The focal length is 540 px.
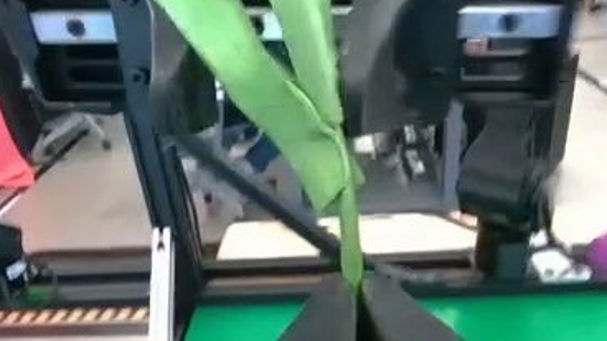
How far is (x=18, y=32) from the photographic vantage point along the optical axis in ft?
0.562

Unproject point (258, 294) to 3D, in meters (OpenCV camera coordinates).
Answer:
(-0.052, 0.141, 0.597)

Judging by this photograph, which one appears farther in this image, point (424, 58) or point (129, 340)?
point (129, 340)

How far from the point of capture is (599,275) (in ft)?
1.843

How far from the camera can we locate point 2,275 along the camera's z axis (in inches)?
24.48

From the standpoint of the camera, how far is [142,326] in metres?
0.582

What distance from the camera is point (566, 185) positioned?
243.1 cm

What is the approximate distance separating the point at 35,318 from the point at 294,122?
0.631 m

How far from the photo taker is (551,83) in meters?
0.171

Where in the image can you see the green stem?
(348, 259)

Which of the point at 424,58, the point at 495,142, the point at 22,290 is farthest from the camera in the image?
the point at 22,290

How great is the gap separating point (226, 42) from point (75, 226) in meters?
2.695

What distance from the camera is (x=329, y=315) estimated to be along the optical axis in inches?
3.23

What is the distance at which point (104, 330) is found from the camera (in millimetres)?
583

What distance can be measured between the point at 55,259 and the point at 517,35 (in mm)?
705

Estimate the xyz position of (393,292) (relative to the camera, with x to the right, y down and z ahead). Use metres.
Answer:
(0.016, 0.022, 0.093)

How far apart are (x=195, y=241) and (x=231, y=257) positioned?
0.317ft

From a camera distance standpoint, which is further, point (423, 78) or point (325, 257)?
point (325, 257)
